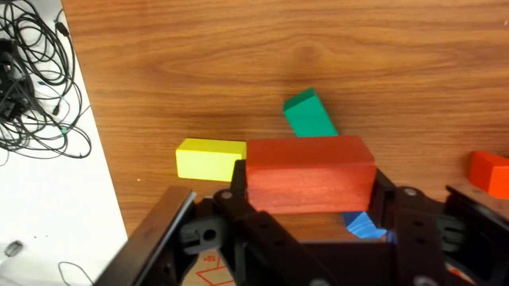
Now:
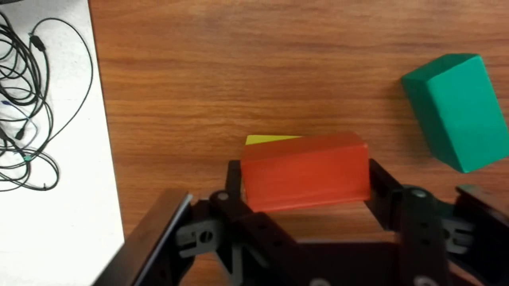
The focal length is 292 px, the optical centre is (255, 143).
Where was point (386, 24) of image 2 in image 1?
[269, 67]
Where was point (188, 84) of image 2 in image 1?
[145, 106]
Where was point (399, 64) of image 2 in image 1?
[281, 93]
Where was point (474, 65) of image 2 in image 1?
[312, 103]
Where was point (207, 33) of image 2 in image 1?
[153, 74]
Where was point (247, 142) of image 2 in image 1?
[185, 145]
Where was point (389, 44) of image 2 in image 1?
[272, 80]
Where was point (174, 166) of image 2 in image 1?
[143, 159]
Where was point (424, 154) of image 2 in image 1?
hidden
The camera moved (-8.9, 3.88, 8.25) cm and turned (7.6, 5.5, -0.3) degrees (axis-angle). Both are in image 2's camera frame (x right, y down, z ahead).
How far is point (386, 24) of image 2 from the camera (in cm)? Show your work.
Same point in image 1: (269, 67)
Lens distortion: small
With the camera's turn undone = (269, 67) rotated by (-7.6, -5.5, 0.3) degrees = (241, 107)
Disparity in x = 241 - 386 = -145 px
Pixels from centre = 241 - 255 = -14 px
Depth = (focal length * move right - pixels from centre * move ahead) / disparity = (292 * (-8.9) - (-14) * 8.25) / (-145) = (-2598.8 - (-115.5)) / (-145) = -2483.3 / (-145) = 17.1 cm
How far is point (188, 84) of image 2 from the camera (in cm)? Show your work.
Same point in image 1: (145, 106)
Lens distortion: small
With the camera's turn undone = (145, 106) rotated by (-7.6, -5.5, 0.3) degrees = (113, 144)
Disparity in x = 113 - 188 = -75 px
Pixels from centre = 113 - 255 = -142 px
Depth = (focal length * move right - pixels from centre * move ahead) / disparity = (292 * (-8.9) - (-142) * 8.25) / (-75) = (-2598.8 - (-1171.5)) / (-75) = -1427.3 / (-75) = 19.0 cm
